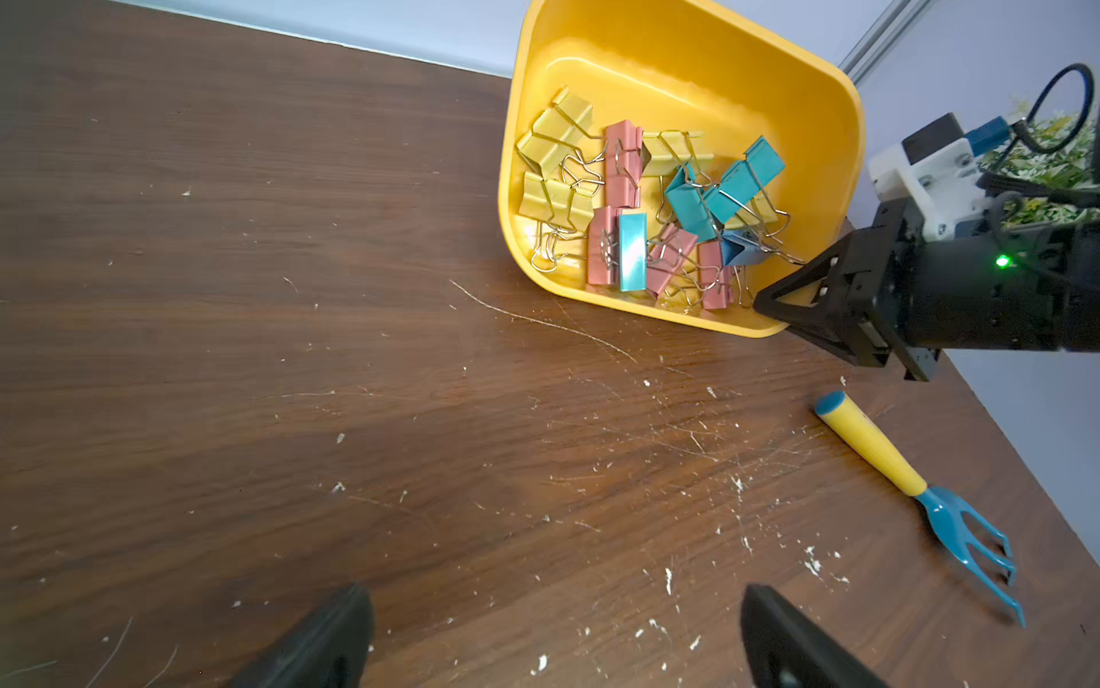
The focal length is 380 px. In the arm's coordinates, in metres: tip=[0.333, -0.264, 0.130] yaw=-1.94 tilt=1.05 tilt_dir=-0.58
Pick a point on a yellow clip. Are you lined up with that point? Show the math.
Yellow clip: at (556, 204)
Going straight down, the gripper lands at: (470, 605)
Offset right in the picture ~ 0.025 m
Offset up in the picture ~ 0.221 m
Picture right, in the arm's axes = (cos(yaw), sin(yaw)) = (cos(-1.94), sin(-1.94)) = (-0.361, -0.933)
Picture up, in the arm's axes = (-sin(yaw), cos(yaw)) = (0.933, -0.361)
Move = offset right * picture right + offset up * picture up = 0.025 * (-0.361, -0.933) + 0.221 * (0.933, -0.361) = (0.197, -0.103) m
Target = tip + move = (0.333, -0.264) + (0.197, -0.103) = (0.530, -0.367) m
Distance to move = sqrt(0.197**2 + (-0.103)**2) = 0.222 m
Lined up (within 0.02 m)? 0.222 >= 0.02, so no
